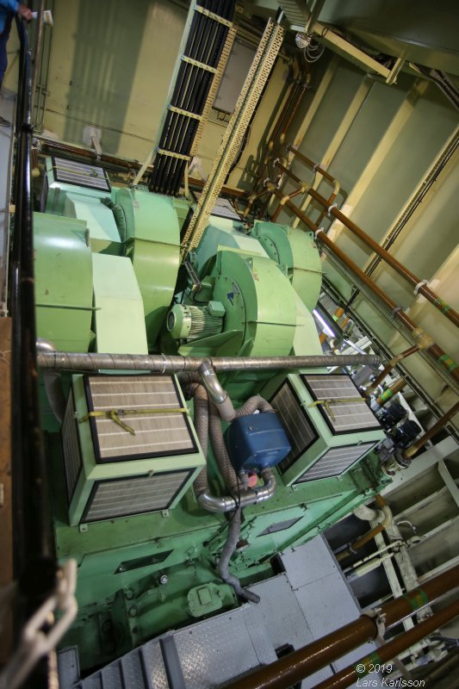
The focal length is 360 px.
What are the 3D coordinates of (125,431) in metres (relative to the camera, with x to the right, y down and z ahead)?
(-0.62, 0.52, 2.16)

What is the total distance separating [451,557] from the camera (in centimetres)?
479

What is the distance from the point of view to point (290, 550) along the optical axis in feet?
15.1

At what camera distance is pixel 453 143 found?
4820mm

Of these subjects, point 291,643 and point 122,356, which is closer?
point 122,356

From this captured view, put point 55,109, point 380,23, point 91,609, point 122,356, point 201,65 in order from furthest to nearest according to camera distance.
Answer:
1. point 55,109
2. point 201,65
3. point 380,23
4. point 91,609
5. point 122,356

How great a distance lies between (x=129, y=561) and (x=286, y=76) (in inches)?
354

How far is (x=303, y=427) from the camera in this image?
9.89ft

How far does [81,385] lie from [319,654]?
180cm

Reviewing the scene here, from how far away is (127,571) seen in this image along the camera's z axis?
9.57 feet

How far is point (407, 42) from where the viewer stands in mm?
3451

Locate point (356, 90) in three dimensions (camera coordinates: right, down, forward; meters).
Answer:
(2.22, -4.43, 6.30)

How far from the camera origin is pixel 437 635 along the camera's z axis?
4.58 m

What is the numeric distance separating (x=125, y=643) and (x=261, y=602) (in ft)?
4.97

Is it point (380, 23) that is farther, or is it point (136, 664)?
point (380, 23)

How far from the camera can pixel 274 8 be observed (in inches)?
183

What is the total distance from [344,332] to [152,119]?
18.4ft

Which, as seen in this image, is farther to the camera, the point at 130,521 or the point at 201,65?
the point at 201,65

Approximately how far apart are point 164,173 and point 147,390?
160 inches

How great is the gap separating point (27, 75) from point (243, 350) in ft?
8.24

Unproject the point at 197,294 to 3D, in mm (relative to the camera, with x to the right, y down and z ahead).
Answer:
(-383, -595, 4355)

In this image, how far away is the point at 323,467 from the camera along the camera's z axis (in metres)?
3.19

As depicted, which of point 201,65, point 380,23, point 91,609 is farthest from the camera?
point 201,65
